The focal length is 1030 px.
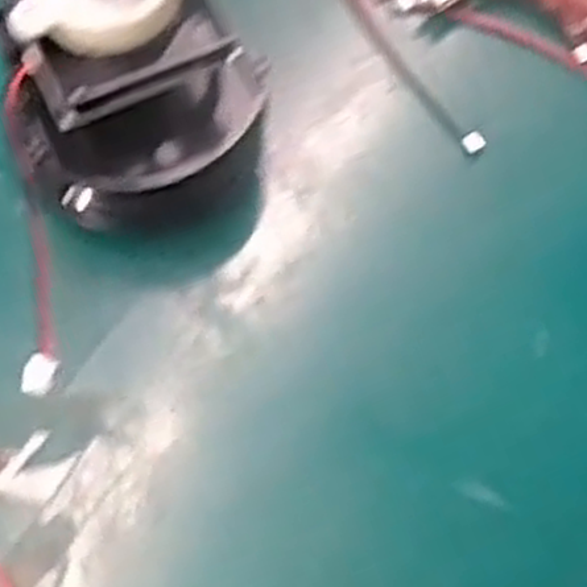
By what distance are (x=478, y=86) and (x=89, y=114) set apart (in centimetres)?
12.2

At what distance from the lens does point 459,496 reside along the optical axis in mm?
272

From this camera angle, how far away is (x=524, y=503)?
0.270 m

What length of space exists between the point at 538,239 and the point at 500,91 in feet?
0.152

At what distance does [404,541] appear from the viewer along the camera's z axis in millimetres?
271

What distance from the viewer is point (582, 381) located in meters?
0.281

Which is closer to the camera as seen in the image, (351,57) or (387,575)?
(387,575)

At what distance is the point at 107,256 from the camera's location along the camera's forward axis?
290mm

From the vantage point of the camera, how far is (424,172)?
11.81 inches

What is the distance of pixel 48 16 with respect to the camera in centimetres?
23.6

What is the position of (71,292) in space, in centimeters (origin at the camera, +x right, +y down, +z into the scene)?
(-6.0, 0.0, 28.5)

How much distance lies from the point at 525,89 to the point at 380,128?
0.044 m

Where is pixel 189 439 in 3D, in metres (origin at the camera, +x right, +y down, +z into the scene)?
(-0.028, 0.040, 0.281)

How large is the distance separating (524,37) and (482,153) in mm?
40

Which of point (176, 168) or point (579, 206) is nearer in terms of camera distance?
point (176, 168)

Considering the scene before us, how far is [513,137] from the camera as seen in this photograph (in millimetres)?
302

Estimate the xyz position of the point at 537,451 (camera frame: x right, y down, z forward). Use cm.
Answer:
(6.6, 4.3, 27.5)

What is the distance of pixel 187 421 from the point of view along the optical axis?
28.2 centimetres

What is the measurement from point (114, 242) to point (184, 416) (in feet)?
0.172

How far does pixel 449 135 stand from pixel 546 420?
0.288 feet
